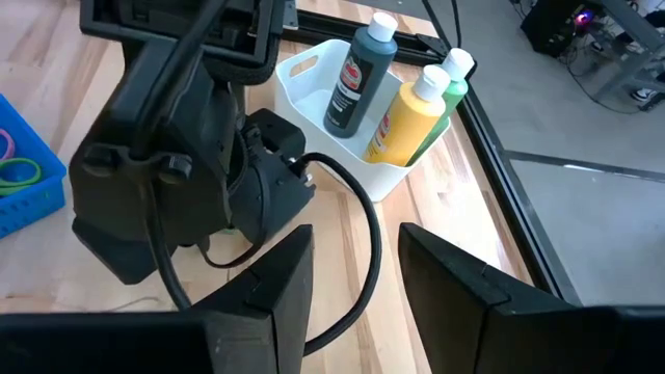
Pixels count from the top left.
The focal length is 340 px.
Only counting the approach direction, the dark grey bottle at (356, 69) is forward of the fingertip plane by 30 cm.
Only counting the approach direction, the yellow-orange bottle at (408, 112) is forward of the fingertip plane by 22 cm.
Centering the tool tip on the yellow-orange bottle at (408, 112) calls for a sideways translation of 6 cm right.
